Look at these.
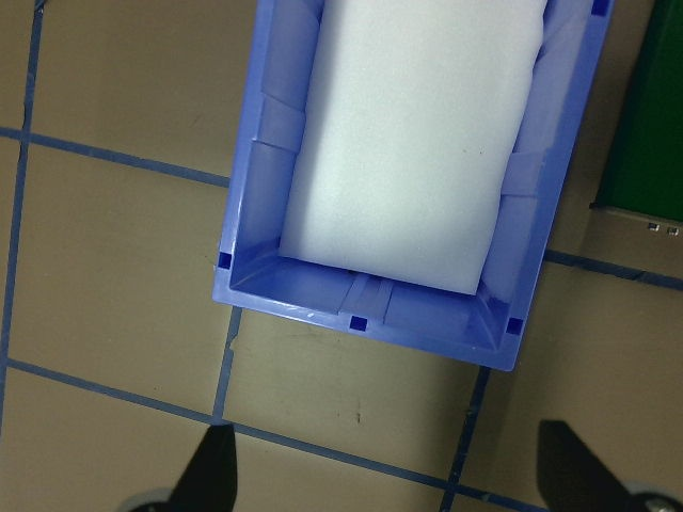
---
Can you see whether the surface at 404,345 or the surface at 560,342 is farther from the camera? The surface at 560,342
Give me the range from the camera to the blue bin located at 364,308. Around 337 millimetres
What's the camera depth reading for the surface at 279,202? Around 399 millimetres
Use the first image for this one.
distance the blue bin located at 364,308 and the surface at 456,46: Around 219 millimetres
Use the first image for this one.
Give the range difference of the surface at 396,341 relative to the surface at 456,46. Around -68 millimetres
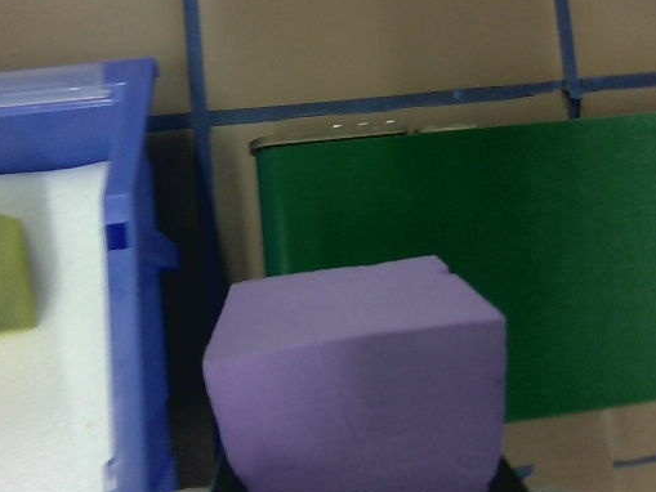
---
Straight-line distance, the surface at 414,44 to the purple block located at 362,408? Around 315 millimetres
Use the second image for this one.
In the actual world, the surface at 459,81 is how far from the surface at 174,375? Around 256 millimetres
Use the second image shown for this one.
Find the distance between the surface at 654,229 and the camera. Around 322 millimetres
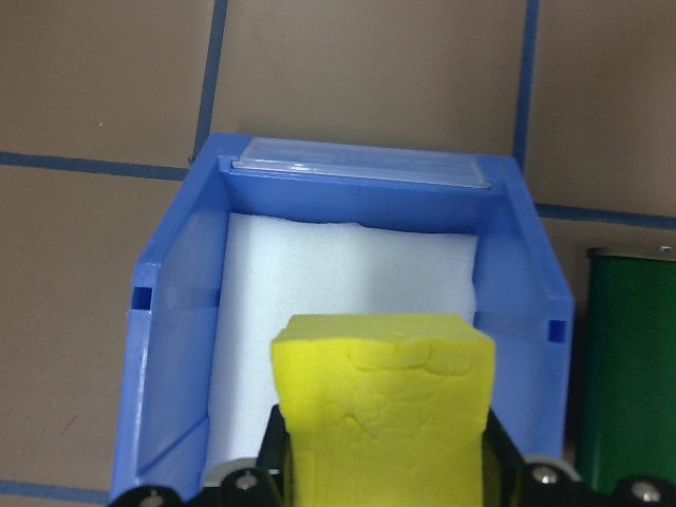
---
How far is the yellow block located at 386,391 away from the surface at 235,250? Around 215 millimetres
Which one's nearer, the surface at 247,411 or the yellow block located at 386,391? The yellow block located at 386,391
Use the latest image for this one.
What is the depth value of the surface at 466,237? Around 331 millimetres
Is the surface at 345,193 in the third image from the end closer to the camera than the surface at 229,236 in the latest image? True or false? False
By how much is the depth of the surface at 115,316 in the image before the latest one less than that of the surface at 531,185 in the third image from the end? 86 millimetres
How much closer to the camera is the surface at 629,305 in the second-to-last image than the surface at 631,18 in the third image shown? 53 millimetres
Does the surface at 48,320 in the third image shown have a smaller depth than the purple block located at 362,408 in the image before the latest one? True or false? False
